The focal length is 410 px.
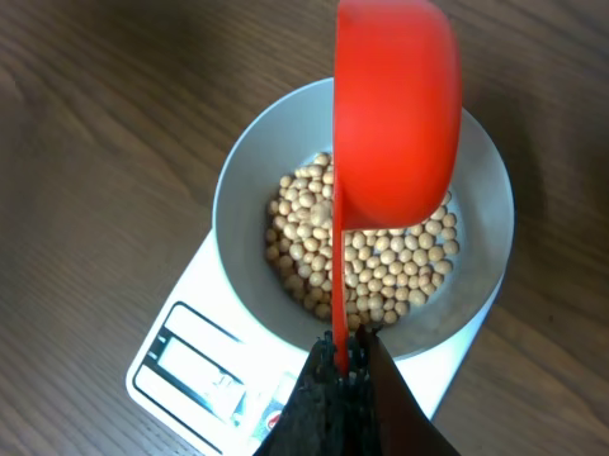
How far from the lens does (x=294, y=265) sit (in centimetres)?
20.4

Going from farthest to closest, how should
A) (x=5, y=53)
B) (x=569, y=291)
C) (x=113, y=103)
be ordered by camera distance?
(x=5, y=53)
(x=113, y=103)
(x=569, y=291)

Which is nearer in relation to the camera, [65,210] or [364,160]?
[364,160]

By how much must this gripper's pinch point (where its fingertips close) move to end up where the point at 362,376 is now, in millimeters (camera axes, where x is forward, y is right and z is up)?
(-21, 3, 7)

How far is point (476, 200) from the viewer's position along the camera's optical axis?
0.178 metres

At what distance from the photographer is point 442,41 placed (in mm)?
92

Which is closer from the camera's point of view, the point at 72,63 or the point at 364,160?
the point at 364,160

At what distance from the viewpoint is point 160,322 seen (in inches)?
9.48

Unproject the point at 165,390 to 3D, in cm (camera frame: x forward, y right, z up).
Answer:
(23.4, -7.6, -9.0)

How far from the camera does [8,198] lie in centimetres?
30.6

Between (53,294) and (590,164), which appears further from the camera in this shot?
(53,294)

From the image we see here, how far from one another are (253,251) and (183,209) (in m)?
0.102

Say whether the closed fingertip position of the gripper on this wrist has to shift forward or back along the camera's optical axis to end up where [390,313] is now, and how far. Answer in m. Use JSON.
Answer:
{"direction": "forward", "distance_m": 0.095}

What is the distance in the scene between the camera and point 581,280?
218 millimetres

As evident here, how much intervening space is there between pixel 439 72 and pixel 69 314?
0.275 m

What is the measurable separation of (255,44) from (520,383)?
27.6 centimetres

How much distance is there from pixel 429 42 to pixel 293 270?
133mm

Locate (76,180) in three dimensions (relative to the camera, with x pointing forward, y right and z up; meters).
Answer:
(0.298, -0.158, 0.033)

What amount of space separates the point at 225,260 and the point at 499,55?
0.221 m

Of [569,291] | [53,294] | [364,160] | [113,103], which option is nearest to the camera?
[364,160]

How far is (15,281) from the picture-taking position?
0.948 feet

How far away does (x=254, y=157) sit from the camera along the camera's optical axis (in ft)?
0.617

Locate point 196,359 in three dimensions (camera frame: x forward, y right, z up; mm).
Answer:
(232, -59, -72)

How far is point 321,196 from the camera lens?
205mm

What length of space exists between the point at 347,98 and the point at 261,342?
165mm

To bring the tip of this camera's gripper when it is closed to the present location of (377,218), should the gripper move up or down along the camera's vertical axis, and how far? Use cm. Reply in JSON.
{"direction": "up", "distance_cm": 3.7}

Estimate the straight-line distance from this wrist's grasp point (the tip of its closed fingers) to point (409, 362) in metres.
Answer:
0.125
